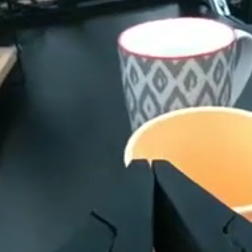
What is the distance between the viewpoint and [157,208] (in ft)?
0.282

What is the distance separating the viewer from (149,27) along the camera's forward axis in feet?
1.072

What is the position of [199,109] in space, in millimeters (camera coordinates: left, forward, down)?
(-41, 241, -9)

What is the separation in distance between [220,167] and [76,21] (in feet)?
1.609

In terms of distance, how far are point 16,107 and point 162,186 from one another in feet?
1.257

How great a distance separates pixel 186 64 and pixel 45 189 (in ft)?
0.479

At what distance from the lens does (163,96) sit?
28.7cm

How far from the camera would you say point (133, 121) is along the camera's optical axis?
1.074 ft

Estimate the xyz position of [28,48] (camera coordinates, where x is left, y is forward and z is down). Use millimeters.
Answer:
(137, 594, -109)

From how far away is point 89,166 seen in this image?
1.159 feet

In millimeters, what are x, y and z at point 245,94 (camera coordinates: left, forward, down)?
(-121, 438, -32)

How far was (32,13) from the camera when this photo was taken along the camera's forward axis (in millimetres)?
713

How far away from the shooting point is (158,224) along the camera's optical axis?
0.088 meters

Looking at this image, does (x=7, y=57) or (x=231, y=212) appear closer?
(x=231, y=212)

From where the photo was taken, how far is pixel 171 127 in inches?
9.42

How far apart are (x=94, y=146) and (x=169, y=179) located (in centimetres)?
28.9

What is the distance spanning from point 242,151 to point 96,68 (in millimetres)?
314

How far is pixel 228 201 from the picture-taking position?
250 millimetres

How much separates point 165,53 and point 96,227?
21.7cm

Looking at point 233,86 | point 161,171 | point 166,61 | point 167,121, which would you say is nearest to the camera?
point 161,171

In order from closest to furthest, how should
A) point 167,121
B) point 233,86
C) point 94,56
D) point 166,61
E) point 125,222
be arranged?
point 125,222 < point 167,121 < point 166,61 < point 233,86 < point 94,56

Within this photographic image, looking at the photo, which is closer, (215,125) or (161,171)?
(161,171)

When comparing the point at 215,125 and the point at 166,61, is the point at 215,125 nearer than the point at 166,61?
Yes
